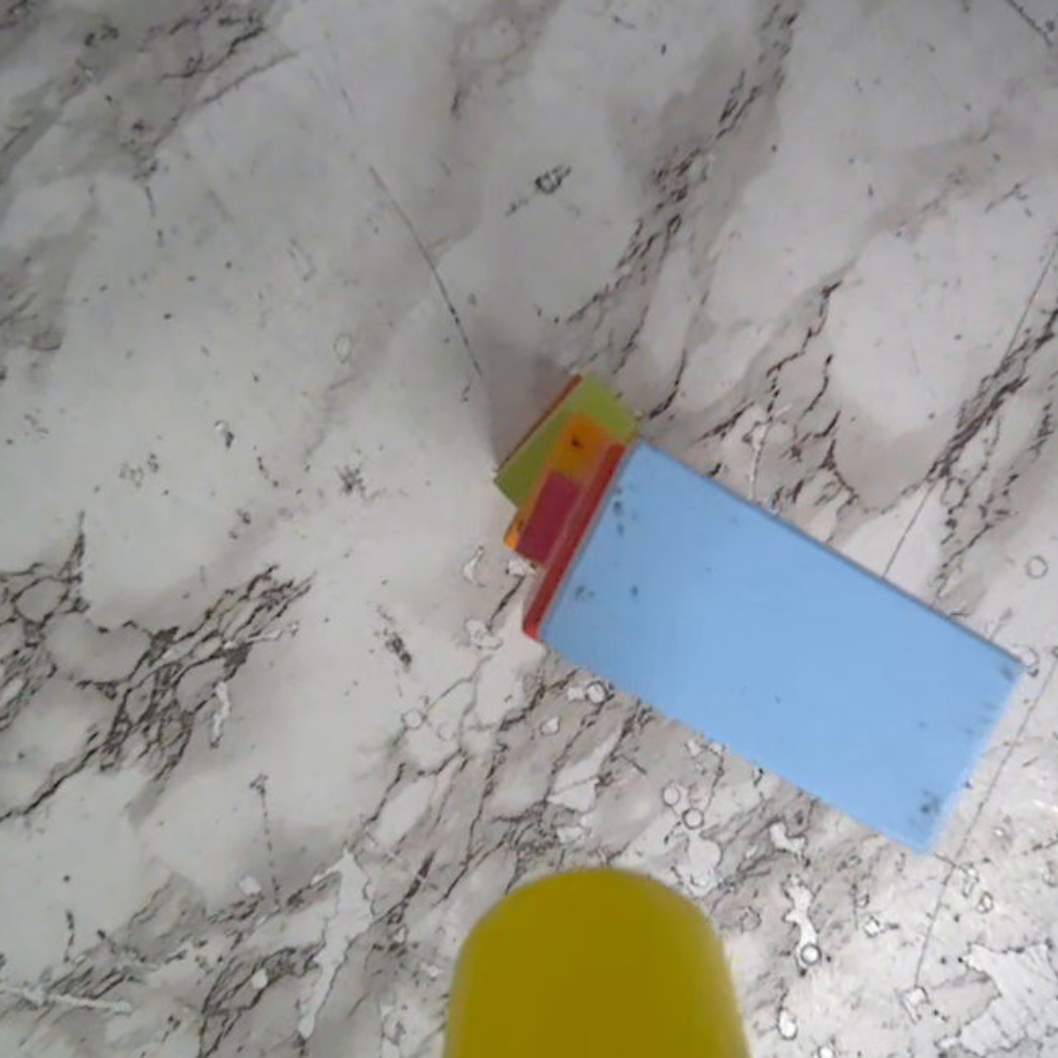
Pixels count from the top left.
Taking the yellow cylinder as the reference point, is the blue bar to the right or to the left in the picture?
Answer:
right
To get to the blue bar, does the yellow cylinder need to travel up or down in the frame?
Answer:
up
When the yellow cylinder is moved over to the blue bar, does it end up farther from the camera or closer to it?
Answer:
farther
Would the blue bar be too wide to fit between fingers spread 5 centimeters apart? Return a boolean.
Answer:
false
